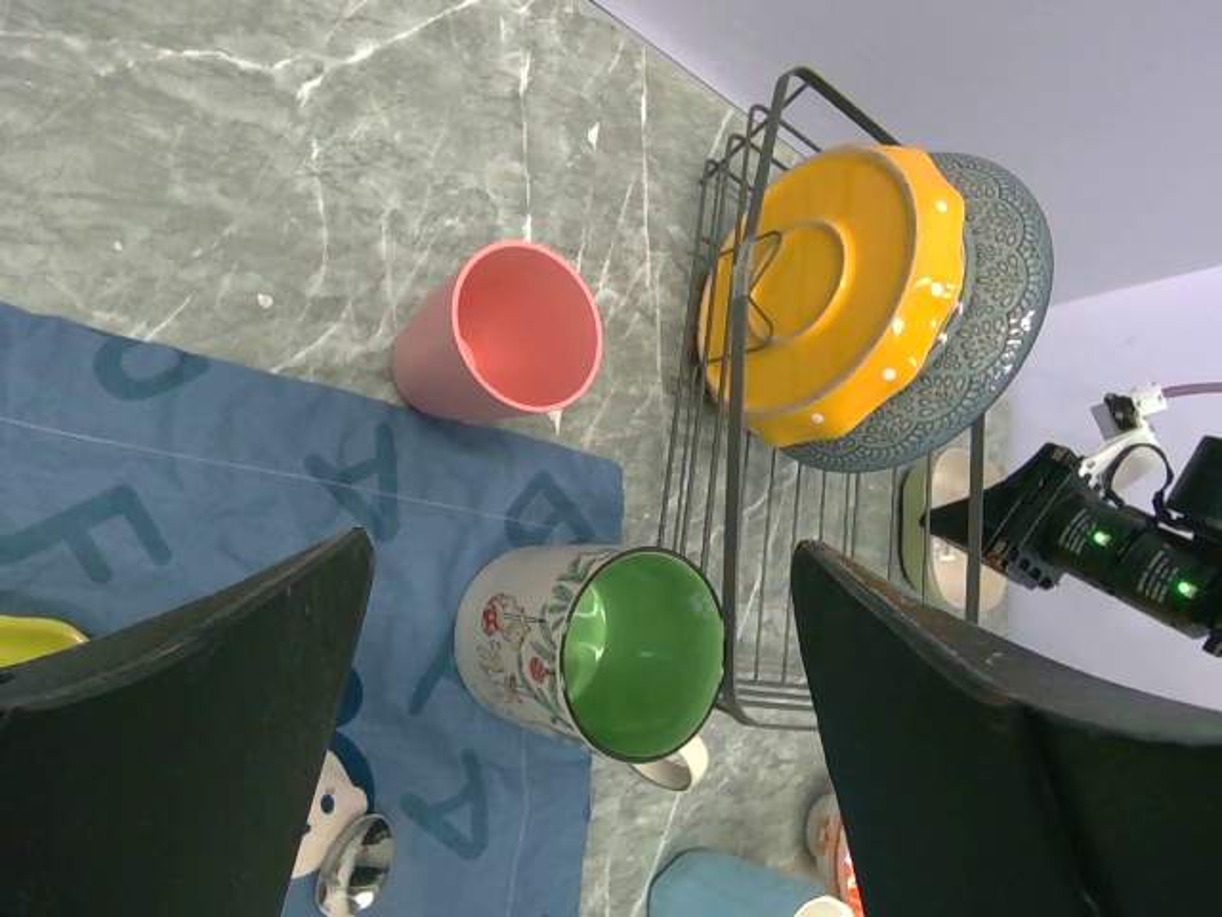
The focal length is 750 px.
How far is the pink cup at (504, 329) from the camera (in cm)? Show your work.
Real span ≈ 10.8 cm
Endpoints: (394, 347), (598, 315)
Span in the image = sqrt((598 - 394)^2 + (347 - 315)^2) = 206 px
Distance = focal length * real span / span in the image = 750 * 10.8 / 206 = 39.3 cm
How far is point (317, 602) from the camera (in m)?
0.123
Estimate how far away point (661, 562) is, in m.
0.376
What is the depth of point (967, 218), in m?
0.417
